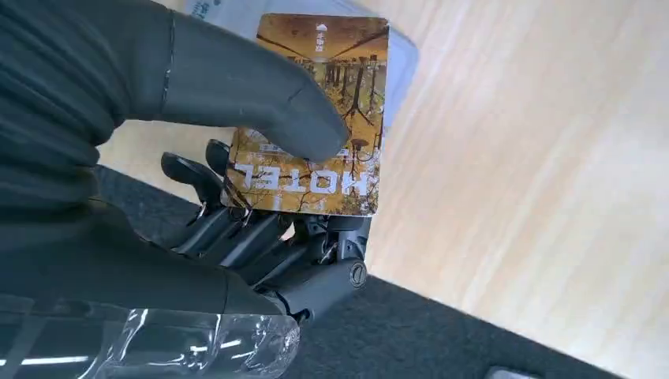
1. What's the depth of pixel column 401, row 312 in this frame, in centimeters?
112.1
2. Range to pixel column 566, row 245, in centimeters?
27.5
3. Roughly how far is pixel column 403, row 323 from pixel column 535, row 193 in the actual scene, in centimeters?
97.7
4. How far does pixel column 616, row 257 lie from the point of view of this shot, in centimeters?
28.7
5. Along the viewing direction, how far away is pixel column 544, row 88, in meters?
0.246
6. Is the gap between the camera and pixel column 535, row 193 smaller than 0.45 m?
Yes
